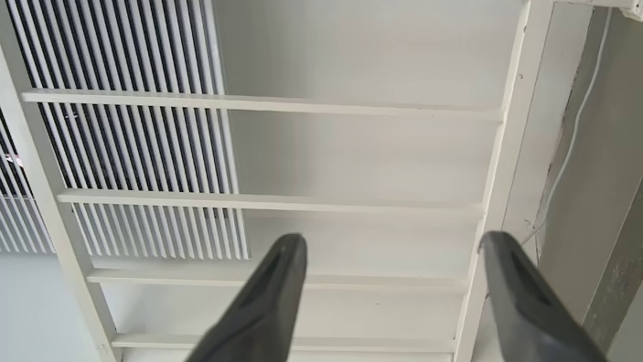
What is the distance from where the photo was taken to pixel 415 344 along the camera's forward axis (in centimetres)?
99.7

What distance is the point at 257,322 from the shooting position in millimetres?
81

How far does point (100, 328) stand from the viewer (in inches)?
42.52

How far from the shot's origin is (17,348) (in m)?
1.170

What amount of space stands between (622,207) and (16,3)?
1037mm

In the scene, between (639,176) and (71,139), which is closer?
(639,176)

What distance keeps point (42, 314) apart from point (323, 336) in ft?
2.404

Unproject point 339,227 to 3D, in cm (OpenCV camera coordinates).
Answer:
(4.9, 11.9, 113.7)

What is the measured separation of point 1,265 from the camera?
126.2 cm

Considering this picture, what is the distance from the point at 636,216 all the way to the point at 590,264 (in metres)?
0.144

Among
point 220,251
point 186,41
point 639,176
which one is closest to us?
point 639,176

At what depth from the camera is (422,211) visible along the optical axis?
32.33 inches

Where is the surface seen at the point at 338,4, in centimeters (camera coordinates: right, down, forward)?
(3.7, -35.5, 91.9)

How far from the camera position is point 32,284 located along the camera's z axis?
1234 millimetres

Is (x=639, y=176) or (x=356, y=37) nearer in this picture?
(x=639, y=176)

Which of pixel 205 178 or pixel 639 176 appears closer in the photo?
pixel 639 176

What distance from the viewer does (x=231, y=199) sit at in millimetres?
872

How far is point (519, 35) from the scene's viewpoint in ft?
2.216

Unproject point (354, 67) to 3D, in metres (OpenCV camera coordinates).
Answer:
(0.073, -0.244, 0.973)

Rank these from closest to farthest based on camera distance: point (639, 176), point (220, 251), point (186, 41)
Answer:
point (639, 176)
point (186, 41)
point (220, 251)

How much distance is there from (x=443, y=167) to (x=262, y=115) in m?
0.436

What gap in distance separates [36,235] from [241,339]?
4.437 ft

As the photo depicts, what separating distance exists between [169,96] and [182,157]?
154mm
